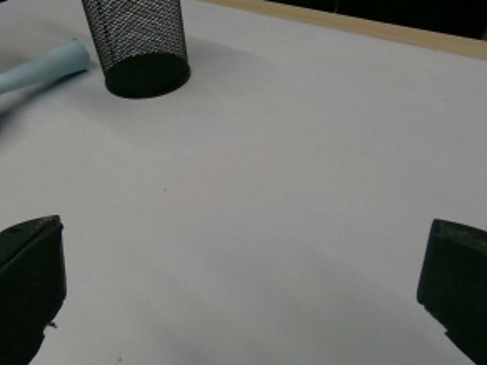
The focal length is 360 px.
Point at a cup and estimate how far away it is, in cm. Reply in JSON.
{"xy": [135, 25], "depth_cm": 28.5}
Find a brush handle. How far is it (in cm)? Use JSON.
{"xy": [64, 62], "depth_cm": 34.7}
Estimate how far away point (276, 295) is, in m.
0.178
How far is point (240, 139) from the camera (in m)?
0.267
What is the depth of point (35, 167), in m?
0.269
